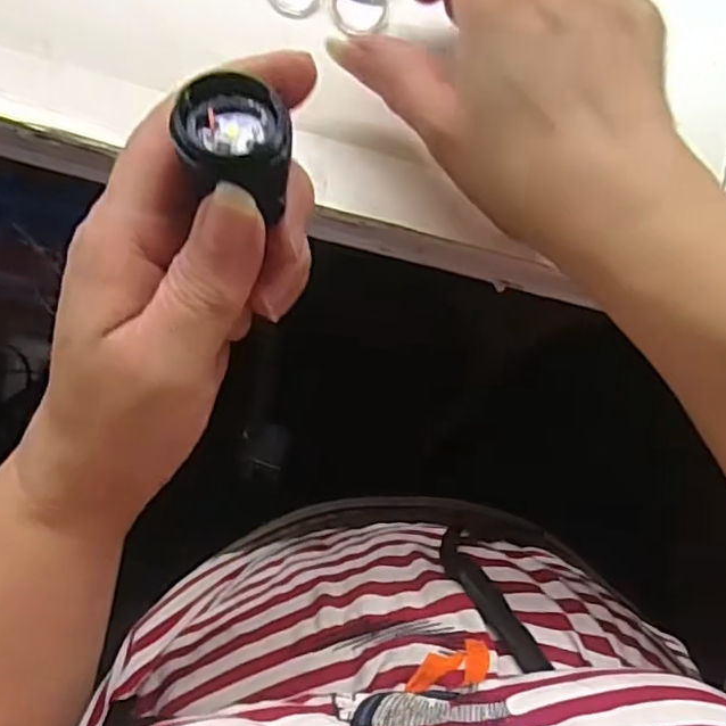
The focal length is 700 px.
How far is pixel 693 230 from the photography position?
226 mm

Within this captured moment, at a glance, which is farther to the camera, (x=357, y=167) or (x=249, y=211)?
(x=357, y=167)

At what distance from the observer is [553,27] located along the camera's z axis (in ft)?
0.767

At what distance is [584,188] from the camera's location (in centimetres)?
22.9

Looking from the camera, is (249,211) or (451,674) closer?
(249,211)

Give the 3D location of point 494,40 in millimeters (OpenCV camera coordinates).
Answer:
(42, -93, 234)

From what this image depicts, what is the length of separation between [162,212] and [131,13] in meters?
0.143

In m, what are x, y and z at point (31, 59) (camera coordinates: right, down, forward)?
(-0.120, -0.105, 0.301)

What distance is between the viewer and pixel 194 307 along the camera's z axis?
0.639ft

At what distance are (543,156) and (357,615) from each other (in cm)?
19.3

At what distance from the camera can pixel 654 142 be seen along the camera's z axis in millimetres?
233

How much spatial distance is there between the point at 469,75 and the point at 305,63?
61 millimetres

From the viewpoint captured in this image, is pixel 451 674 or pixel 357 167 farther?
pixel 357 167

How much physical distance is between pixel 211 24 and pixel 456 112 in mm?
116

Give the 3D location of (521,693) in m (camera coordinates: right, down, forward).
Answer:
(0.056, 0.116, 0.222)

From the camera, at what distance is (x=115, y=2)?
12.12 inches

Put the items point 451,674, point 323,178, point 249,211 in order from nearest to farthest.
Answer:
point 249,211 → point 451,674 → point 323,178

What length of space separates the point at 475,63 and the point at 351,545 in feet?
0.742

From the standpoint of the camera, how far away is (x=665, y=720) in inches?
7.97

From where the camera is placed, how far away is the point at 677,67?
31.3cm

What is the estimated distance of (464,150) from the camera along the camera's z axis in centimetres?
24.8

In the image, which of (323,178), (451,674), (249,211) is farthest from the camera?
(323,178)

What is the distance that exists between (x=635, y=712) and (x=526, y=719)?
36mm
